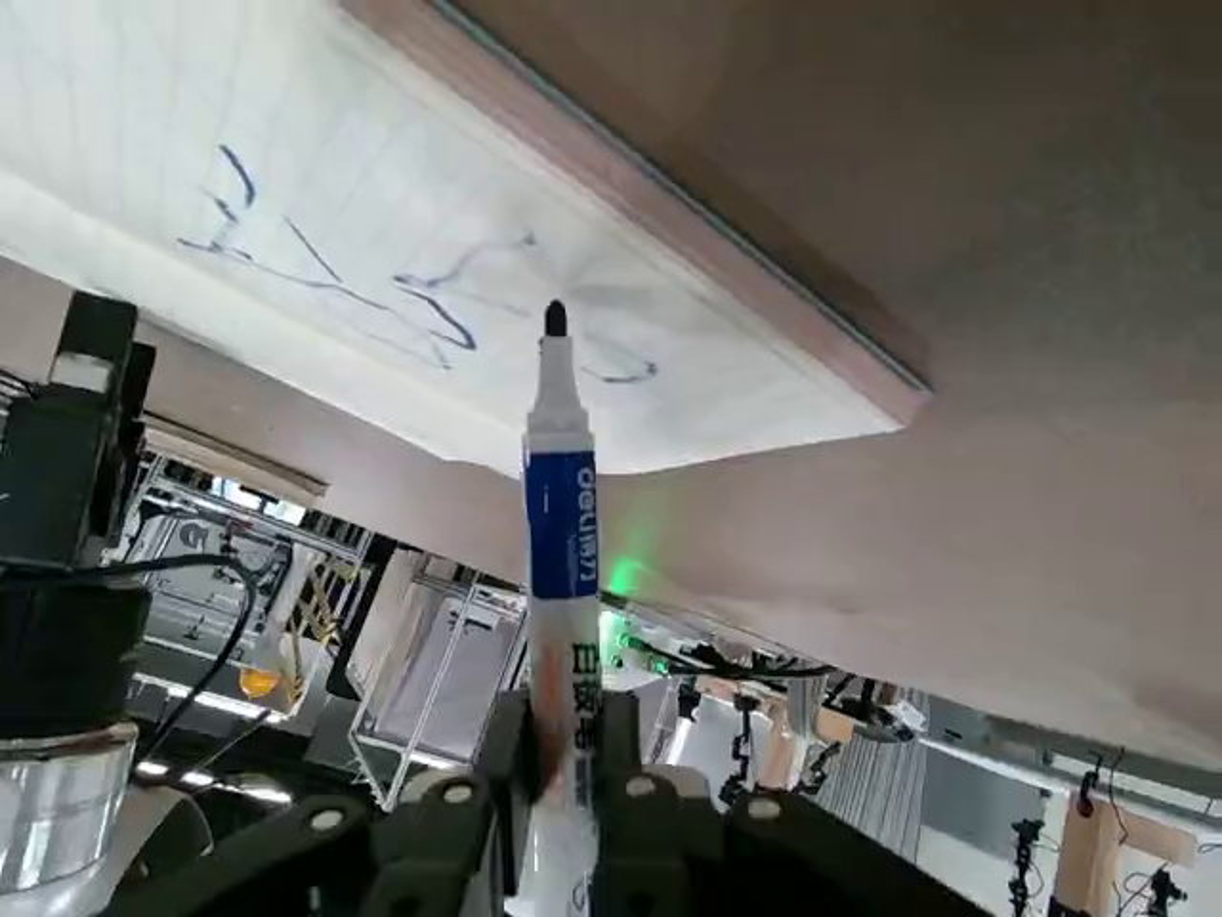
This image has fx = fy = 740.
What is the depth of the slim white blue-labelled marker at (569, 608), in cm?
13.7
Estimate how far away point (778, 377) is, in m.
0.155
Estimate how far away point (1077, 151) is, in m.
0.090
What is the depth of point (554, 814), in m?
0.135
